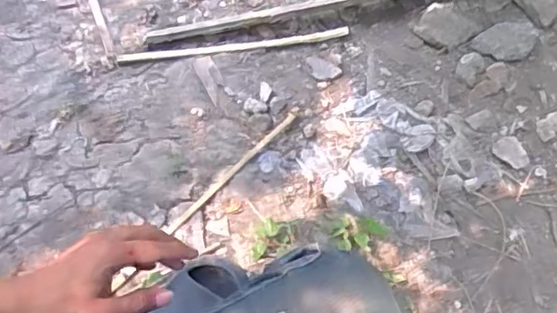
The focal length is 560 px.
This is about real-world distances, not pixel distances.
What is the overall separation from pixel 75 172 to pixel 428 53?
2.460 feet

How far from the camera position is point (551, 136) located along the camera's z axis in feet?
3.46

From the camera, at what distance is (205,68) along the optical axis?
47.12 inches

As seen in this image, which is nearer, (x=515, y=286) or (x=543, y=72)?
(x=515, y=286)

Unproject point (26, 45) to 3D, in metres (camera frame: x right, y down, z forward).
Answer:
(-0.553, -0.243, 1.232)

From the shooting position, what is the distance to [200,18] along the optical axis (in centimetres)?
126.2

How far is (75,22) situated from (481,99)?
0.89 m

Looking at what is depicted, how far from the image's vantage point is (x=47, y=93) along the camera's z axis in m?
1.16

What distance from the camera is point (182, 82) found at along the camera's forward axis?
1166 mm

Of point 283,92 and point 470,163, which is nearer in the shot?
point 470,163

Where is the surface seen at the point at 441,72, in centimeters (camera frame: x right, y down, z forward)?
(33.7, -17.3, 116.2)

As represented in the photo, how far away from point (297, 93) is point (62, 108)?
1.561 ft

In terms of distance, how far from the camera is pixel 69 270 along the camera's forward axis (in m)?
0.47

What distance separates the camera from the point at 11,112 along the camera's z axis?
3.664ft

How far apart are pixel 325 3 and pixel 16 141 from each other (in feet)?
2.29

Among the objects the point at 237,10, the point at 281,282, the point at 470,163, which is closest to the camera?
the point at 281,282

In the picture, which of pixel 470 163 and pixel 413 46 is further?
pixel 413 46

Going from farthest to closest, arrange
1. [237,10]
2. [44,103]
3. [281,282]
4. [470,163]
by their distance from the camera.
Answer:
[237,10]
[44,103]
[470,163]
[281,282]

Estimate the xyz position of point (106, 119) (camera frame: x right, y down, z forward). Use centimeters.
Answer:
(-34.3, -7.4, 111.6)

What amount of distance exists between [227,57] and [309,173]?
0.34 metres

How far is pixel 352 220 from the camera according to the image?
3.116 ft

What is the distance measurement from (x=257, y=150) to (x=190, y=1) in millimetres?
442

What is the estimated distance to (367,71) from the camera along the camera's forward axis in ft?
3.86
